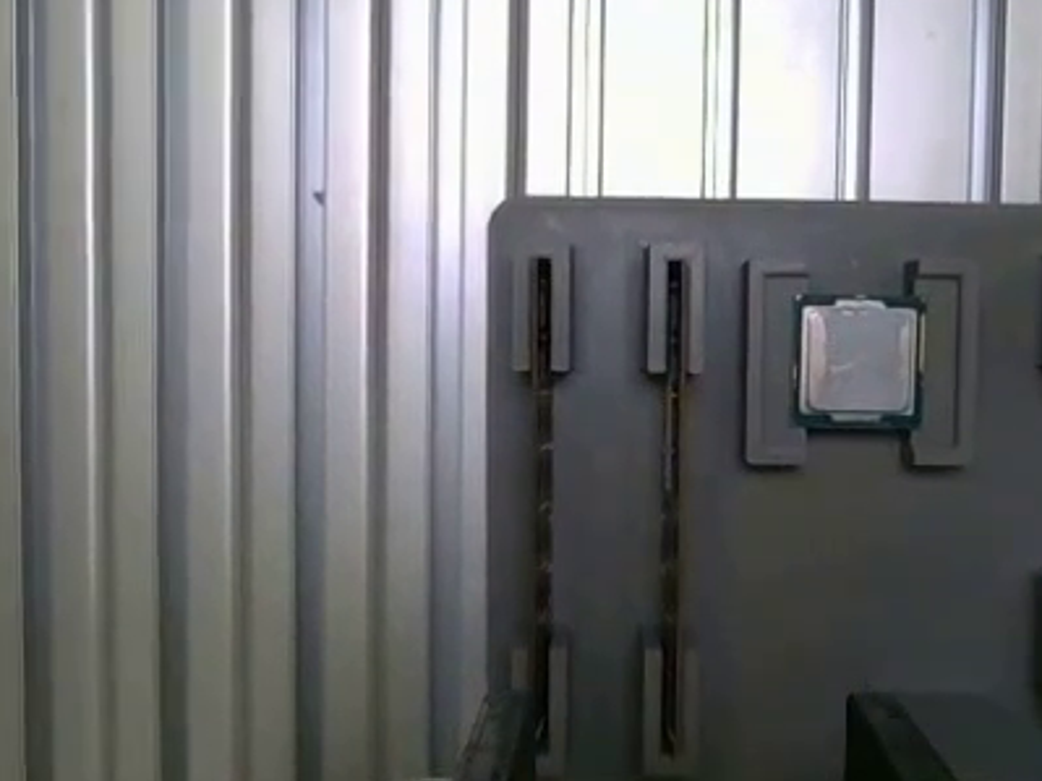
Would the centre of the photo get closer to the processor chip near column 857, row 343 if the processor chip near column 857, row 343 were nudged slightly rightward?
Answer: no
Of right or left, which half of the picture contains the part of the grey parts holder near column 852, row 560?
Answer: right
